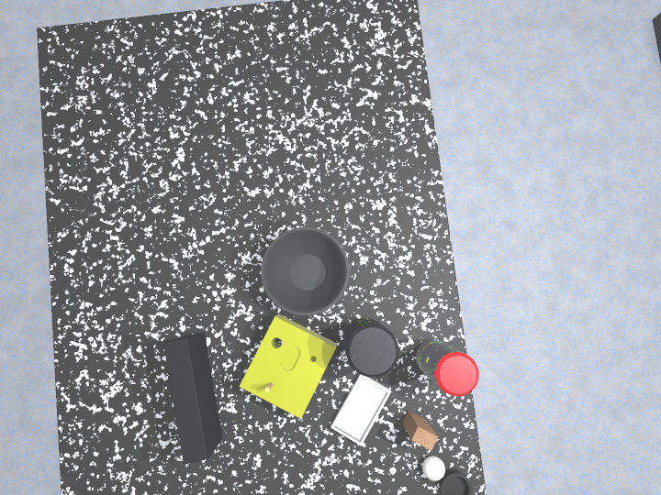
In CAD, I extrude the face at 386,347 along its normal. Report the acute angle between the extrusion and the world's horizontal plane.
About 90°.
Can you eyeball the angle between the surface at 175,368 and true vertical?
About 90°.
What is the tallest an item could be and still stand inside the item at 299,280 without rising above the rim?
About 2 inches.
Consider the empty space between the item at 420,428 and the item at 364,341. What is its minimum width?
About 4 inches.
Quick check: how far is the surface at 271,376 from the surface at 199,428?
About 4 inches.
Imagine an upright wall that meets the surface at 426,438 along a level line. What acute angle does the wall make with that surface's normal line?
About 1°.
